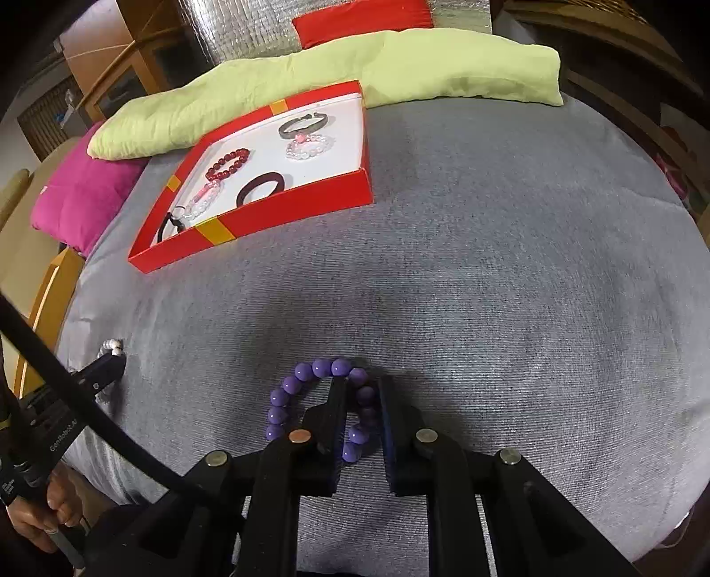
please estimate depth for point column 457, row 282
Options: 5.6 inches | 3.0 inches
5.6 inches
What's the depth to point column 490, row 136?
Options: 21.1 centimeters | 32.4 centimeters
21.1 centimeters
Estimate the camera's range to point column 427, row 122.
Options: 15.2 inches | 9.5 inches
9.5 inches
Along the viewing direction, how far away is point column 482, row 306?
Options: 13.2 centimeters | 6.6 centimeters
13.2 centimeters
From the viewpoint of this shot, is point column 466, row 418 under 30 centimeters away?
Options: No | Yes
Yes
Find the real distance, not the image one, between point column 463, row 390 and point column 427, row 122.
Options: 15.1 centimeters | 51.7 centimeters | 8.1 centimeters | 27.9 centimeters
27.9 centimeters
